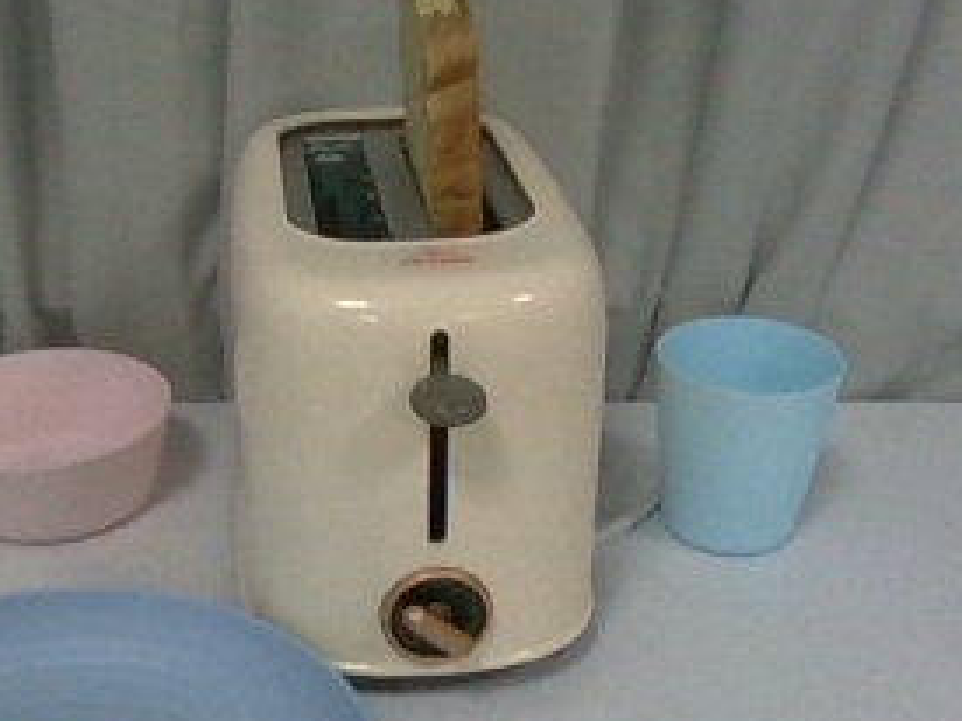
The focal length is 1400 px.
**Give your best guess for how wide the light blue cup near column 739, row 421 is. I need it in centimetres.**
6.4 cm

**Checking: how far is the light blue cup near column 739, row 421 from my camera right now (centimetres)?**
55.7 cm

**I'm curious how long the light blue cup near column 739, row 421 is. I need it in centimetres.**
10.3 cm

